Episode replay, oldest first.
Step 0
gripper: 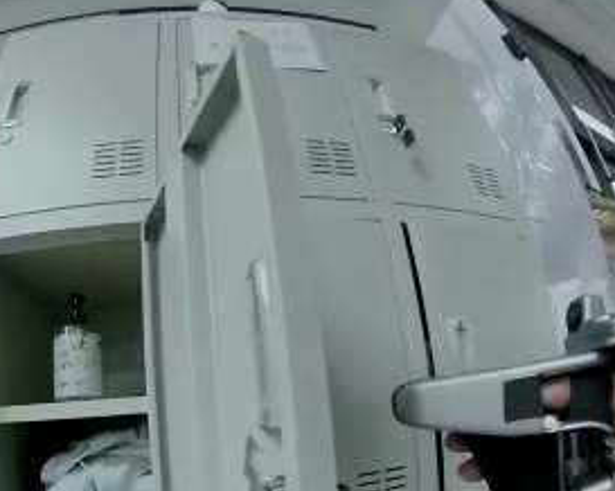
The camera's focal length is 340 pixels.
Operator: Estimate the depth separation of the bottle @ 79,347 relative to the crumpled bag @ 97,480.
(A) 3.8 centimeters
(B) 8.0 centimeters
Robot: B
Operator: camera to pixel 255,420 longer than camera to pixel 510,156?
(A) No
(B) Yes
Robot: A
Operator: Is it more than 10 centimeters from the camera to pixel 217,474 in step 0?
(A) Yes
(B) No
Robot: A
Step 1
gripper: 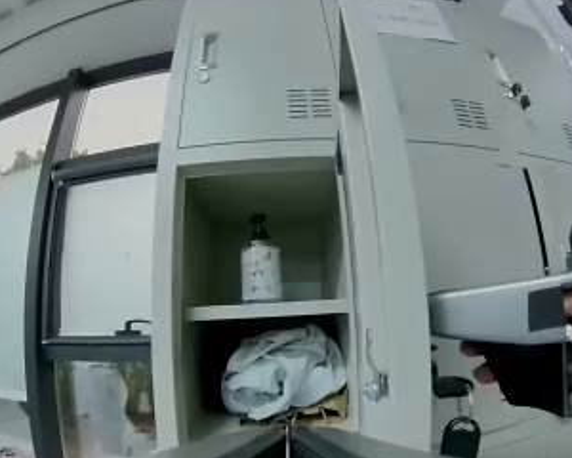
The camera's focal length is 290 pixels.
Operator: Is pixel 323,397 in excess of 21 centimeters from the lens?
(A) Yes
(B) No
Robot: A
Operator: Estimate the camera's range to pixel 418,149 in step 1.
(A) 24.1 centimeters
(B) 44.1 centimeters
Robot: B
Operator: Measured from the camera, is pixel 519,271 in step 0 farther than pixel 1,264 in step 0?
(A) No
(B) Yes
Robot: B
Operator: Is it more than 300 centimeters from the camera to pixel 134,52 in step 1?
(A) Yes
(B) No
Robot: B
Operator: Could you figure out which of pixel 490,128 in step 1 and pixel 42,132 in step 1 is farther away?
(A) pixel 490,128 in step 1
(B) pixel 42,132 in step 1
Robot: B
